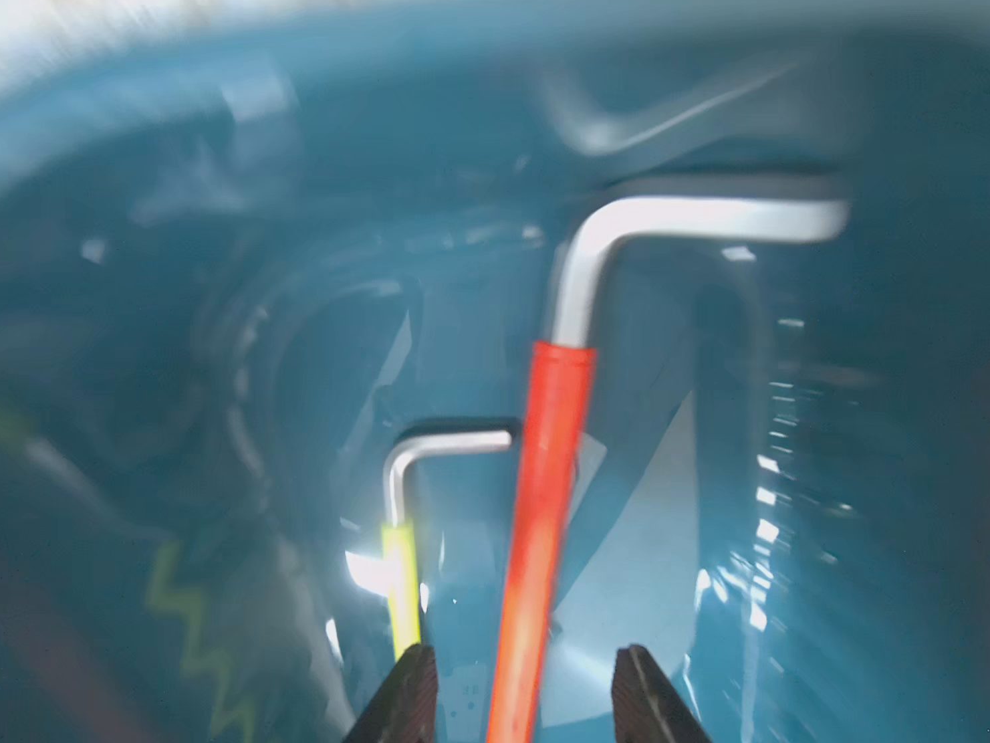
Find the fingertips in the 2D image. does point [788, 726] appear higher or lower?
Lower.

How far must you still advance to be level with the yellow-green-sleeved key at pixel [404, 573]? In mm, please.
Roughly 27 millimeters.

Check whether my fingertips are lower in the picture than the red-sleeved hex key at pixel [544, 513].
Yes.

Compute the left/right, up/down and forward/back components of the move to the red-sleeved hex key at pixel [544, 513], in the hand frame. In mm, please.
3 millimeters right, 14 millimeters up, 27 millimeters forward.

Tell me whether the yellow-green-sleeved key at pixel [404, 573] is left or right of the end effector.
Left.

